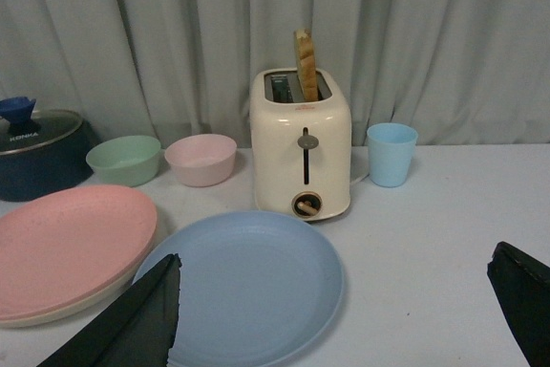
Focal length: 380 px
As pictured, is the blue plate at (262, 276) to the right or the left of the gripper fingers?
left
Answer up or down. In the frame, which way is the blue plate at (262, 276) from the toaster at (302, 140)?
down
